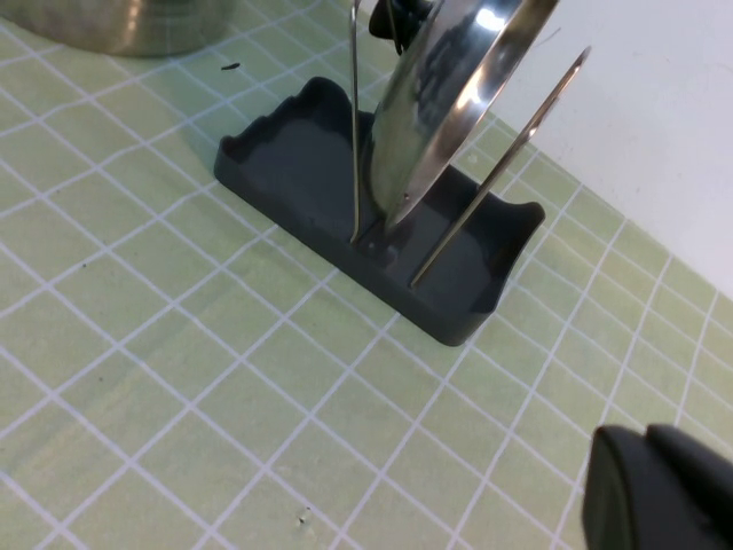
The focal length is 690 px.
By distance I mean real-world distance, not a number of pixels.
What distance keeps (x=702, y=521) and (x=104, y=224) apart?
0.37m

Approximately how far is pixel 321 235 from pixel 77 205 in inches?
5.60

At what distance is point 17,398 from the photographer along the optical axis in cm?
32.1

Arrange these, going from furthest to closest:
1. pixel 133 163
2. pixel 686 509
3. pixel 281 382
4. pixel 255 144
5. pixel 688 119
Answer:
pixel 688 119, pixel 255 144, pixel 133 163, pixel 281 382, pixel 686 509

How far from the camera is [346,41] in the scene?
61.2 centimetres

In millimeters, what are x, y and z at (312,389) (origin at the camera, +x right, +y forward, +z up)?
(-29, 383, -55)

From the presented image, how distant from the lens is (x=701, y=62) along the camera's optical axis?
53.2 cm

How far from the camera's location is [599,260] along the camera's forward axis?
1.847 ft

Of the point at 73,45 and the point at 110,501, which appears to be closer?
the point at 110,501

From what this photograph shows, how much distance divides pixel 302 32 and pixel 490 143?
187 mm

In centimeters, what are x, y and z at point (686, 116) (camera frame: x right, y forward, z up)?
(25.5, 55.5, 13.8)

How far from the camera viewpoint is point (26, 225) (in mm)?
377

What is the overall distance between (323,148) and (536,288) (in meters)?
0.19

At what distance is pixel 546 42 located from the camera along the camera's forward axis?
0.59m

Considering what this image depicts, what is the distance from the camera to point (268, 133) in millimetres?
493

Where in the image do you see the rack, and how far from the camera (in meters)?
(297, 171), 0.484 meters

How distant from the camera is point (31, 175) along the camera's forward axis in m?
0.40

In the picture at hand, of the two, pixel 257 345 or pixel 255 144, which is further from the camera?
pixel 255 144
